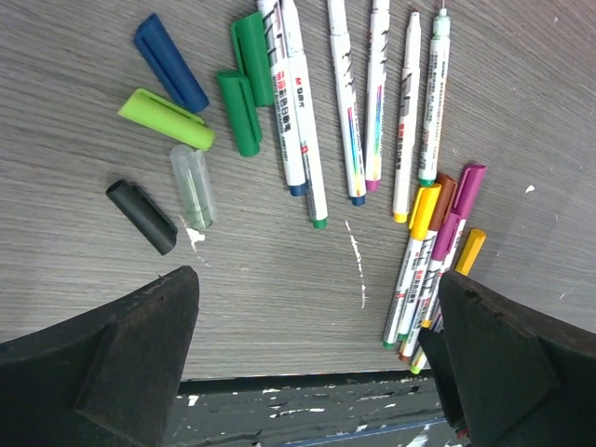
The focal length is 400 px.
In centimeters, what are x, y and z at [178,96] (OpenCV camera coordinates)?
(-5.3, -5.6, 18.2)

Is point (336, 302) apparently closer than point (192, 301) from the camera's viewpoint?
No

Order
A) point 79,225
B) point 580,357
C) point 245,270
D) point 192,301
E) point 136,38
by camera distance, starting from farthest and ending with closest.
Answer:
point 245,270, point 79,225, point 136,38, point 192,301, point 580,357

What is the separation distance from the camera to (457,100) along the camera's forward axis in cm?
26.0

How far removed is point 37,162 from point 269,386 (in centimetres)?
20.9

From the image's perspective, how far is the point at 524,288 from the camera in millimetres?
394

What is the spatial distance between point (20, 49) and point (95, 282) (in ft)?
0.359

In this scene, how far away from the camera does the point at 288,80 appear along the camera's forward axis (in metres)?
0.198

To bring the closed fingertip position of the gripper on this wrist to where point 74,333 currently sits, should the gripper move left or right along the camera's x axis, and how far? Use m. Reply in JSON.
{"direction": "left", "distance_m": 0.054}

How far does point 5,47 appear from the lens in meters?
0.160

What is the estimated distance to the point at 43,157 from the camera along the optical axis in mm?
180

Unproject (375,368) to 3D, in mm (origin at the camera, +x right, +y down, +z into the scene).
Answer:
(67, 125, 342)

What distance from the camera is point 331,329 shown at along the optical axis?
29.9cm

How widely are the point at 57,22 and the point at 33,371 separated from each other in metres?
0.150

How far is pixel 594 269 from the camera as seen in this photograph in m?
0.445

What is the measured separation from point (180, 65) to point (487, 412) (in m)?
0.171

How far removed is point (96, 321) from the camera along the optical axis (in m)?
0.094

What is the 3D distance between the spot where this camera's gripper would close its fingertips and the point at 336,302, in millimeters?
147

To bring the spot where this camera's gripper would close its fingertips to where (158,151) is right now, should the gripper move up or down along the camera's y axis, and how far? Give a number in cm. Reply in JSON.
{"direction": "up", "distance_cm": 5.4}

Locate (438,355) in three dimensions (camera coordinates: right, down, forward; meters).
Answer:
(0.115, 0.108, 0.322)

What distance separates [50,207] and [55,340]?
128mm

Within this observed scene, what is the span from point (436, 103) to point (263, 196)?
12.0cm

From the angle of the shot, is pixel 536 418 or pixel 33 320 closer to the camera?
pixel 536 418

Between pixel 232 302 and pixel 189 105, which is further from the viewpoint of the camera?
pixel 232 302

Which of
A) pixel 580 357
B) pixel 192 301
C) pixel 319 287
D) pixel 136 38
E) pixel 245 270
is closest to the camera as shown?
pixel 580 357

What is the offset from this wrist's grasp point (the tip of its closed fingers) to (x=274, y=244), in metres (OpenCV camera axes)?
(-0.021, -0.006, 0.098)

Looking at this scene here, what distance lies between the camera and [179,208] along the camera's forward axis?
21.4 cm
